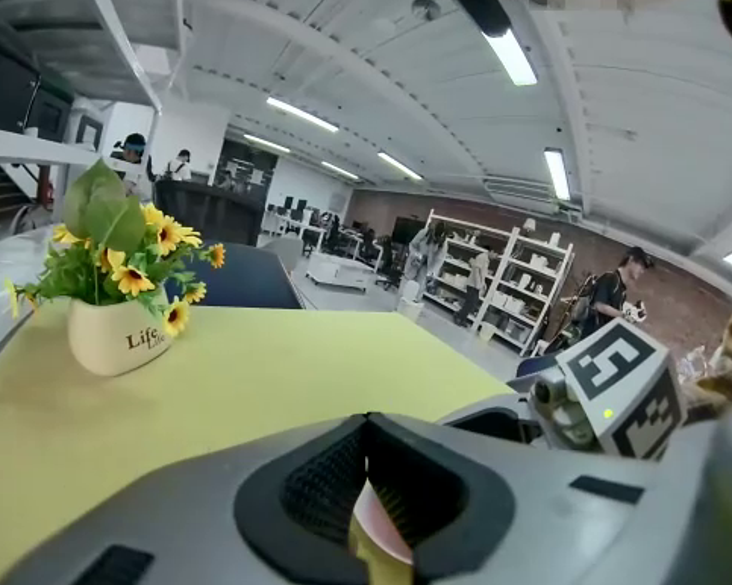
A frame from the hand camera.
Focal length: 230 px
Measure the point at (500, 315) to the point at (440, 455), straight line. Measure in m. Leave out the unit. 4.28
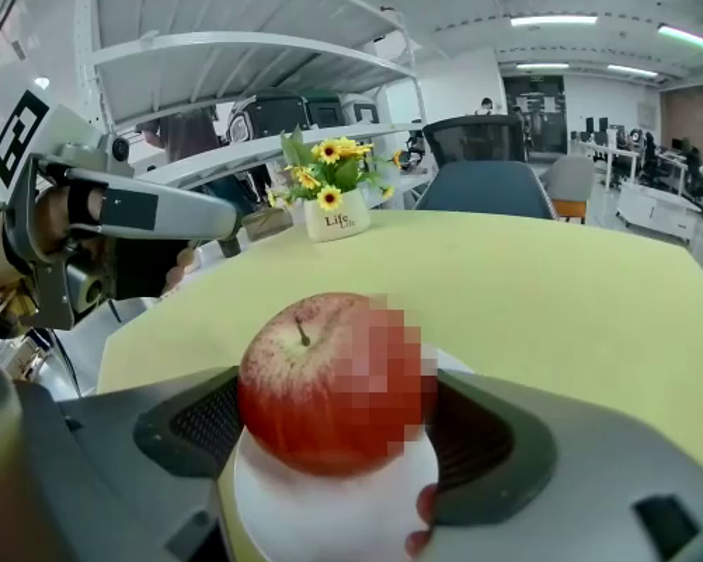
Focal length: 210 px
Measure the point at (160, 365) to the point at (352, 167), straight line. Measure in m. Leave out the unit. 0.39
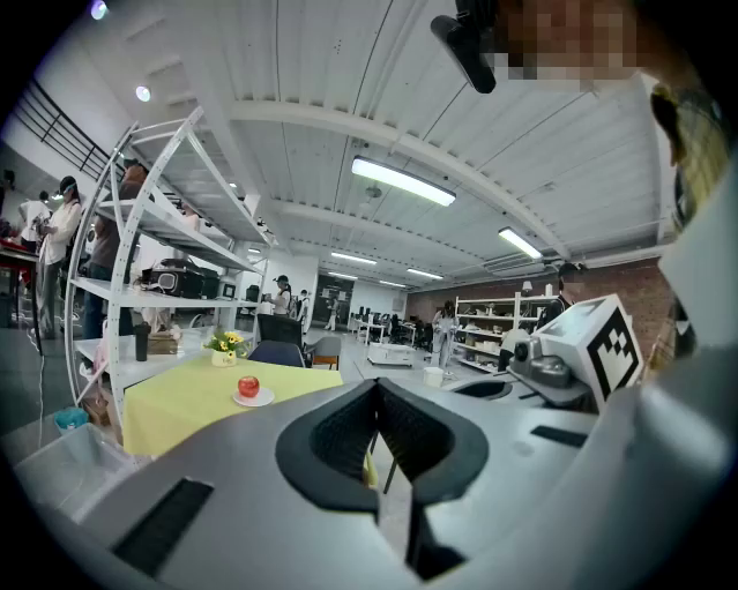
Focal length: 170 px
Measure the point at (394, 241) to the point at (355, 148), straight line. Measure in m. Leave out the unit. 2.53
